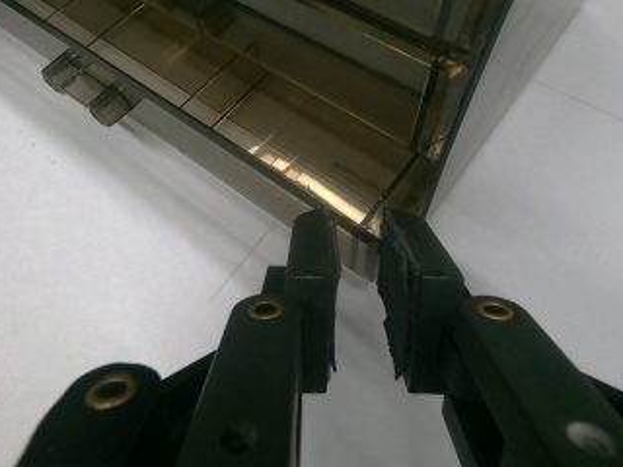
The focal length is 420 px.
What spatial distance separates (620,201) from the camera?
13.7cm

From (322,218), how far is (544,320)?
0.251 ft

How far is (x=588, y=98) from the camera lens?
0.506 ft

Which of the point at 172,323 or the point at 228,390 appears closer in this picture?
the point at 228,390

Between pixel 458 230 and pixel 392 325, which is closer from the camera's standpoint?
pixel 392 325

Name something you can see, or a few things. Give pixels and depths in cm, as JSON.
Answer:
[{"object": "bottom drawer", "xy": [300, 146], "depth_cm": 14.7}]

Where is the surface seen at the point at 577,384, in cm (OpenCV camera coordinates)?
(3.4, 1.9, 5.3)

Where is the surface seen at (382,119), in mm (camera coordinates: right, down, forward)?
(15, -25, 91)

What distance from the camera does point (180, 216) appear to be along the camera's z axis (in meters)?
0.143

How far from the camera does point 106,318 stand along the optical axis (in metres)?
0.131

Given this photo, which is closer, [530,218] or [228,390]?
[228,390]

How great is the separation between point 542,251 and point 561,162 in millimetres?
36

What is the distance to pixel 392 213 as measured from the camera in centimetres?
9.6

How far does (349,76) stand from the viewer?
87 mm

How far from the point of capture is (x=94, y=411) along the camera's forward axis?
0.054 metres

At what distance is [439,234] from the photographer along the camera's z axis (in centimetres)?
13.6

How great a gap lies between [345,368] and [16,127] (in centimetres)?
15.1

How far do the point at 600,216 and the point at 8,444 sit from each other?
18.9cm
